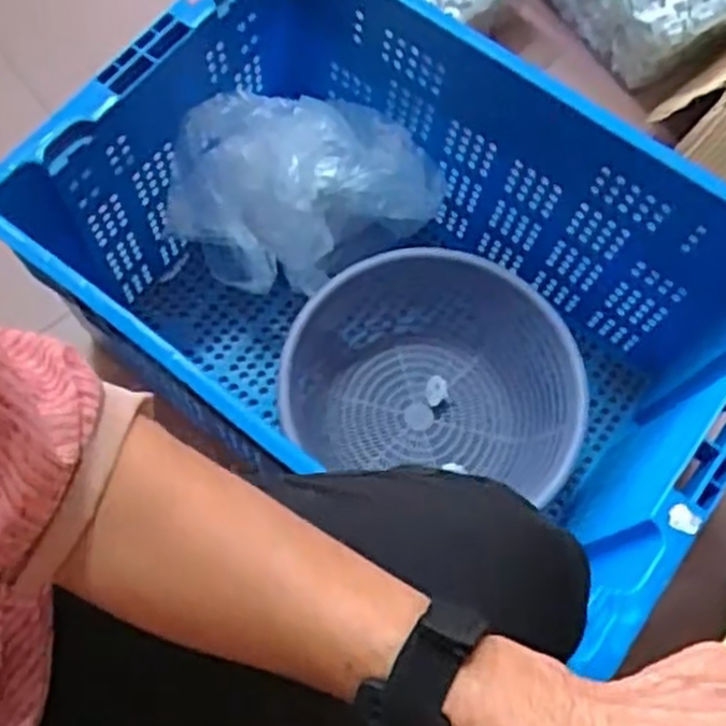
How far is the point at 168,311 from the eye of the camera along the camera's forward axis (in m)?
0.957

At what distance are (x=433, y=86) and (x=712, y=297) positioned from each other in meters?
0.326

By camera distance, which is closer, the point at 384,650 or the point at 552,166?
the point at 384,650

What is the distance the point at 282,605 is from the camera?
317mm

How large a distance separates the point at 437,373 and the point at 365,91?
1.038 ft

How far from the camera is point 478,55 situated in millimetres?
731

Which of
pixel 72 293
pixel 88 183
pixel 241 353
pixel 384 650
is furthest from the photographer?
pixel 241 353

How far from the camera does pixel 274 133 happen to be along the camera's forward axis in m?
0.784

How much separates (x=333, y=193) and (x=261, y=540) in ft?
1.857

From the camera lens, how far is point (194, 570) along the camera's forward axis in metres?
0.324

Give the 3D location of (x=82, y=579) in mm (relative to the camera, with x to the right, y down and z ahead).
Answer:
(-118, 90, 350)

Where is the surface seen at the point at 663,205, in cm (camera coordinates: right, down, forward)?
(25.5, -13.4, 72.2)

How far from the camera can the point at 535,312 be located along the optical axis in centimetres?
92.2

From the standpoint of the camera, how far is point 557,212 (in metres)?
0.824

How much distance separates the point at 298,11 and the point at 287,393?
40.2cm

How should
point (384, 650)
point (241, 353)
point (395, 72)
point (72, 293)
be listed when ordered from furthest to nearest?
point (241, 353) → point (395, 72) → point (72, 293) → point (384, 650)

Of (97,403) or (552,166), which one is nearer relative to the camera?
(97,403)

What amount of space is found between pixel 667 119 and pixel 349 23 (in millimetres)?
405

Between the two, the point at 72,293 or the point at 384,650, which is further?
the point at 72,293

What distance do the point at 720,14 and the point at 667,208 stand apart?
0.374m

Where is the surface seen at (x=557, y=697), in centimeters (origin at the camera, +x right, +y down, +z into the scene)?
(6.7, 11.5, 29.9)

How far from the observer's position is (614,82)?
1114 mm

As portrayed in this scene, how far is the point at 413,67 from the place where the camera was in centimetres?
79.2
